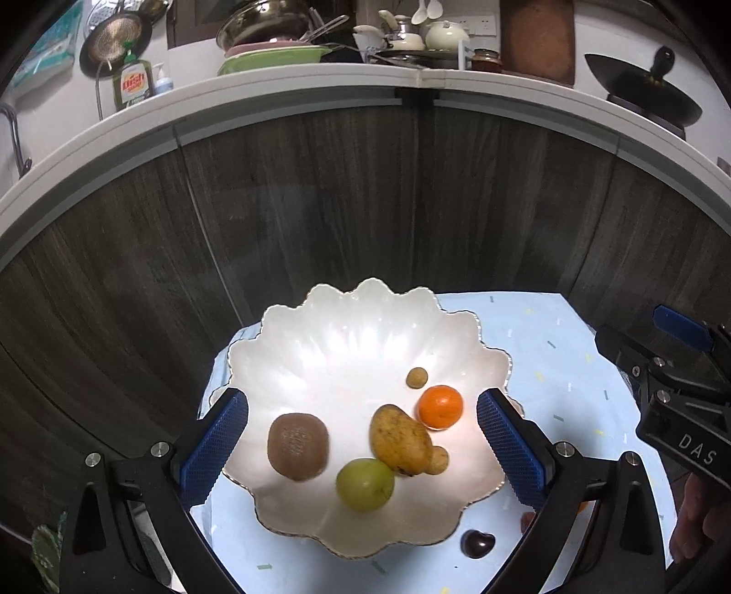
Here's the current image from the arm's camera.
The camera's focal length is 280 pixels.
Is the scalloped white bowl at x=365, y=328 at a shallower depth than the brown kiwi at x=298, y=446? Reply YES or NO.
NO
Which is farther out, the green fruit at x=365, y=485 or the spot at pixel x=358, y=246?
the spot at pixel x=358, y=246
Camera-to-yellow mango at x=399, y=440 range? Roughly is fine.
about 8 inches
